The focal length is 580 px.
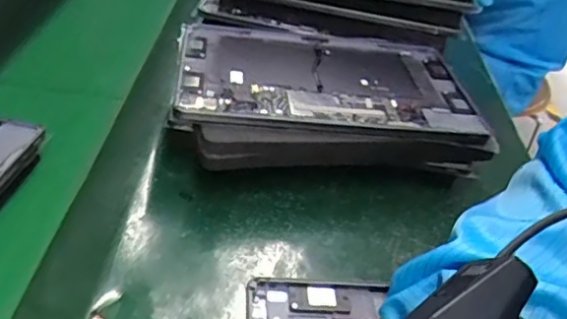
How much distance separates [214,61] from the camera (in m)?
0.52

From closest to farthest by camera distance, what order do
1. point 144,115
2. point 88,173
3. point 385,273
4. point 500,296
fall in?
point 500,296
point 385,273
point 88,173
point 144,115

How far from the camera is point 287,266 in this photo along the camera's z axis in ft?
1.33

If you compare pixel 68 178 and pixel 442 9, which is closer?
pixel 68 178

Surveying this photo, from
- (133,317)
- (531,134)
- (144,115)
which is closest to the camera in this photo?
(133,317)

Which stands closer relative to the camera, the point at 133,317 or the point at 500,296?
the point at 500,296

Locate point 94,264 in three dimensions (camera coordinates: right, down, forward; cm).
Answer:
(-12.4, 6.9, 38.1)

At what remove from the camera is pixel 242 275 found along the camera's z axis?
39.7 centimetres

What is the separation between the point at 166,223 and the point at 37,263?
90 millimetres

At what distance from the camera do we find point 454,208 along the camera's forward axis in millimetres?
478

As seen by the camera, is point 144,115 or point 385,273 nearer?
point 385,273

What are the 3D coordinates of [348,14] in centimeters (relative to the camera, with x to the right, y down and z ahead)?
(6.7, -14.9, 60.0)

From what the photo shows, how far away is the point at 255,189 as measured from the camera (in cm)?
46.8

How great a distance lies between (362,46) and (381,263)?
25.0 centimetres

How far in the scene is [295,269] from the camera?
40.5 centimetres

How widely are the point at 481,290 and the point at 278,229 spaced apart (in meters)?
0.21

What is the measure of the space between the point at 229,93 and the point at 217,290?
170 millimetres

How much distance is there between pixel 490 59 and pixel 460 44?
455 mm

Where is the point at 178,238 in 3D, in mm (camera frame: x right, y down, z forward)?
(-75, 57, 417)

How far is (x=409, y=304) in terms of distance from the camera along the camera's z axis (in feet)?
1.05

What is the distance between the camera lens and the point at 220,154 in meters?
0.43

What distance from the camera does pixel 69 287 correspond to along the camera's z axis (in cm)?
36.6

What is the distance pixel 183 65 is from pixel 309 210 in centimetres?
17.2
